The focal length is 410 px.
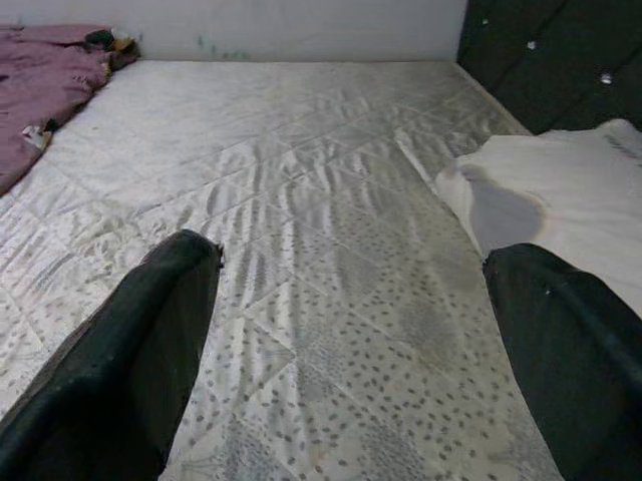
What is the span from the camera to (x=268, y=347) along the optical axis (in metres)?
0.507

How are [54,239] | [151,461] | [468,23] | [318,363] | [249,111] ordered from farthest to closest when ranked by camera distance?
[468,23]
[249,111]
[54,239]
[318,363]
[151,461]

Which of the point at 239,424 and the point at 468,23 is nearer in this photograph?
the point at 239,424

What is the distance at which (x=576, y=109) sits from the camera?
825mm

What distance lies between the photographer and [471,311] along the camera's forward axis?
1.857 ft

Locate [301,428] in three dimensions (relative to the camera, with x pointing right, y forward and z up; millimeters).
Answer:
(-19, 431, -199)

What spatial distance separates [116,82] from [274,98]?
0.470 metres

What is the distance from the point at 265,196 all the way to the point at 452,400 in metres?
0.464

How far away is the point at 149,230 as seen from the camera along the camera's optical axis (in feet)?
2.219

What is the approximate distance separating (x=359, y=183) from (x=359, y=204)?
71mm

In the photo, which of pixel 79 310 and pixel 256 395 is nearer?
pixel 256 395

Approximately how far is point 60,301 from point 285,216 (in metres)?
0.352

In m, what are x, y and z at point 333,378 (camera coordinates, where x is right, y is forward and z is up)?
(0.017, 0.476, -0.162)

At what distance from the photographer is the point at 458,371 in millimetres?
492

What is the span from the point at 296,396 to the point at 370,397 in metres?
0.083

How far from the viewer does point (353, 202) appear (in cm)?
75.1

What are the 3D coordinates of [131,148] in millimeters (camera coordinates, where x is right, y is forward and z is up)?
(-404, 887, 194)

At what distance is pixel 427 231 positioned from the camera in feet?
2.277

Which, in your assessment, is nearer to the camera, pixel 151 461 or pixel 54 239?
pixel 151 461

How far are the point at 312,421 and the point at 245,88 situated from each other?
0.982m

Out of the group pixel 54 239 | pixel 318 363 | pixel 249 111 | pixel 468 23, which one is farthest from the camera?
pixel 468 23

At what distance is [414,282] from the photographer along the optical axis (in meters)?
0.602

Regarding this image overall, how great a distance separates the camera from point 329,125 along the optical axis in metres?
0.991
